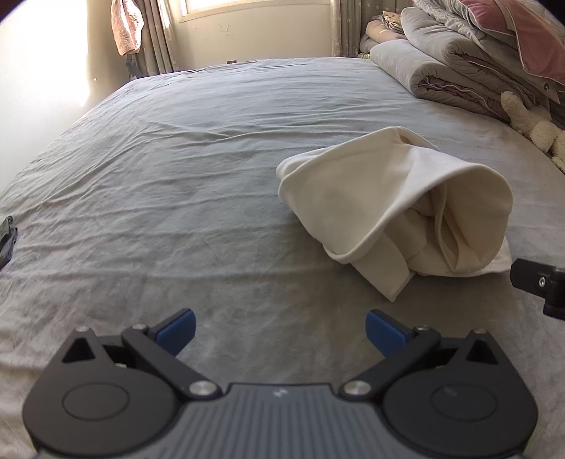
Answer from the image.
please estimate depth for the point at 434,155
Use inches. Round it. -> 7 in
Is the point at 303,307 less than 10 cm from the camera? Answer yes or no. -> no
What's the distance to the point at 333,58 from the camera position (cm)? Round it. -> 109 cm
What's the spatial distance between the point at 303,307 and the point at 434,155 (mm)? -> 173 mm
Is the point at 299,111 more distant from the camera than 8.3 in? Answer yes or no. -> yes
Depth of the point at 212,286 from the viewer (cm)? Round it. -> 23 cm
